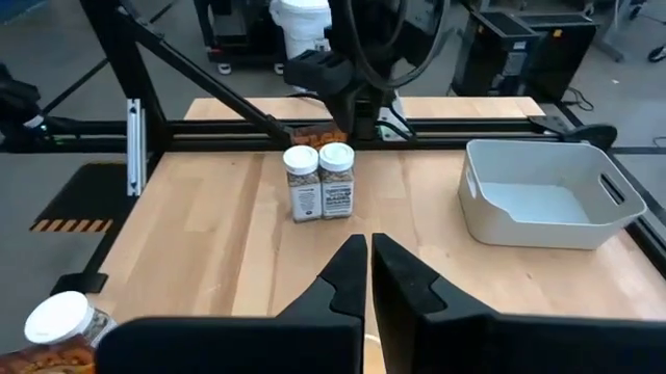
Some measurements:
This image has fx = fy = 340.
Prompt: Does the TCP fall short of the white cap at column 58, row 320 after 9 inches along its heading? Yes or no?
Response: no

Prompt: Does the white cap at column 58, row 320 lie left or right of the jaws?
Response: For the white cap at column 58, row 320, it's left.

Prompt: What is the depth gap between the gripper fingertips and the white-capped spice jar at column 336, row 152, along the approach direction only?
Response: 32.8 centimetres more.

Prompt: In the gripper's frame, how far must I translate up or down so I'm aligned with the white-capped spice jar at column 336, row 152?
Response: Go 5.2 centimetres down.

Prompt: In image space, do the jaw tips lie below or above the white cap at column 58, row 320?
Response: The jaw tips appear above the white cap at column 58, row 320 in the shot.

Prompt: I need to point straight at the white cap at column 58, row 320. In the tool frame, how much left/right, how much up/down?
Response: Move 23.5 centimetres left and 13.9 centimetres down.

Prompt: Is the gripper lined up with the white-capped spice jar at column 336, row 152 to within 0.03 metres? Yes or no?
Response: no

